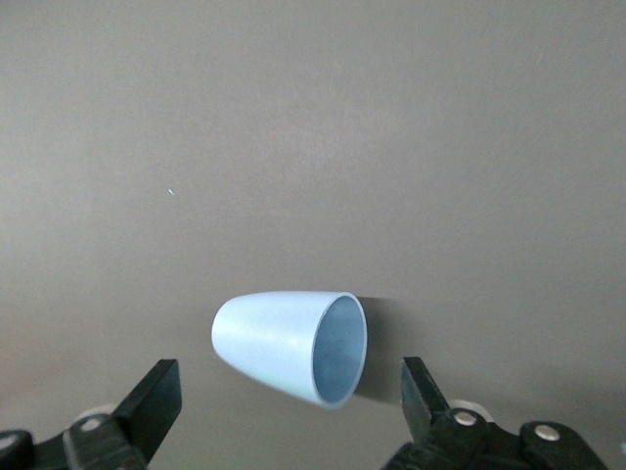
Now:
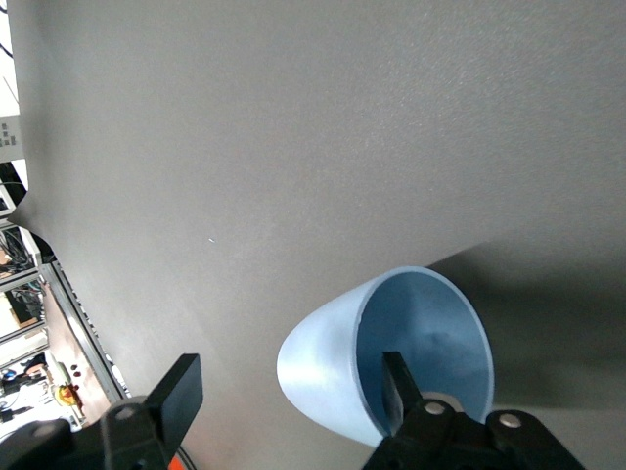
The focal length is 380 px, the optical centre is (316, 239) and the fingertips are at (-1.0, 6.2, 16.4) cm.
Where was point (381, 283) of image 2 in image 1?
[336, 299]
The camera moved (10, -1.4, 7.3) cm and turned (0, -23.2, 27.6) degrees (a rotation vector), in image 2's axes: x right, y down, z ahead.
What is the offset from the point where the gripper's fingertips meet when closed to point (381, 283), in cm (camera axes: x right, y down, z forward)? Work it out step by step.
Match in image 1: (336, 299)
Lens distortion: small
With the camera's turn undone = (336, 299) rotated by (0, 23.2, -27.6) degrees = (527, 248)
Shift in x = 527 - 381 = 146 px
Pixels from centre = 527 - 316 = 211 px
Depth = (focal length × move right - pixels from centre × move ahead) / shift = (380 × 10 - 211 × 7.3) / 146 = (3800 - 1540.3) / 146 = 2259.7 / 146 = 15.5 cm
Right of the camera = (x - centre x) × depth / focal length = (381 - 316) × 15.5 / 380 = 2.7 cm
Down from the camera = (y - centre y) × depth / focal length = (283 - 239) × 15.5 / 380 = 1.8 cm
Offset = (right, down, depth) - fingertips = (2.7, 1.8, 15.5) - (-1.0, 6.2, 16.4) = (3.7, -4.4, -0.9) cm
Between the fingers? no
